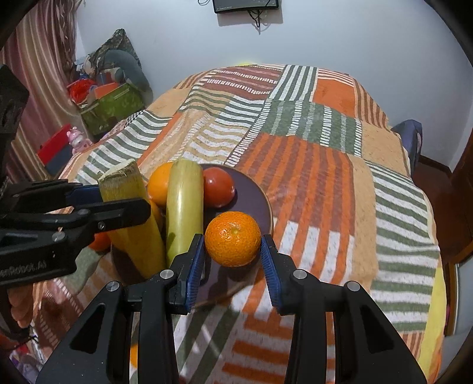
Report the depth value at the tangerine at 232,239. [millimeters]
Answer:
The camera is 106 mm from the tangerine at 232,239.
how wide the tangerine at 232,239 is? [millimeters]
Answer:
Roughly 36 mm.
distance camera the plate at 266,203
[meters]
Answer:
Close to 0.197 m.
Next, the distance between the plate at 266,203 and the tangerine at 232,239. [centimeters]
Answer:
About 10.0 cm.
